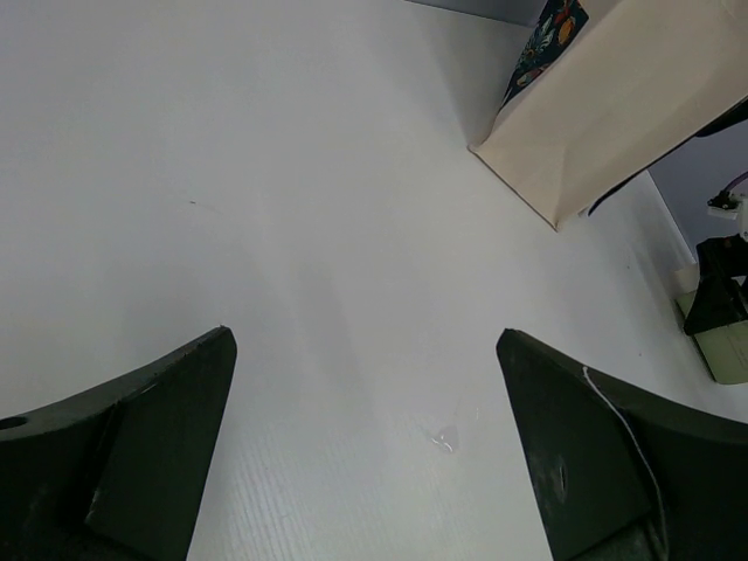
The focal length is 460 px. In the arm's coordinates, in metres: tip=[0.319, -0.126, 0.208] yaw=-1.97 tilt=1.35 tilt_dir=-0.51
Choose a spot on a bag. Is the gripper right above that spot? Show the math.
Bag: at (620, 81)
Spot straight below the gripper: (243, 427)
Offset right in the image ≈ 0.278 m
Offset up in the image ≈ 0.318 m
Image right, in the arm's axes = (cos(yaw), sin(yaw)) = (cos(-1.97), sin(-1.97)) = (-0.389, -0.921)
Image up, in the arm's axes = (-sin(yaw), cos(yaw)) = (0.921, -0.389)
Move = offset right × image right + offset up × image up = 0.278 × (-0.389, -0.921) + 0.318 × (0.921, -0.389) = (0.185, -0.380) m
Goal = tip + move = (0.319, -0.126) + (0.185, -0.380) = (0.504, -0.506) m
Distance to move = √(0.185² + (-0.380)²) = 0.423 m
Lined up (within 0.02 m)? 0.423 ≥ 0.02, so no
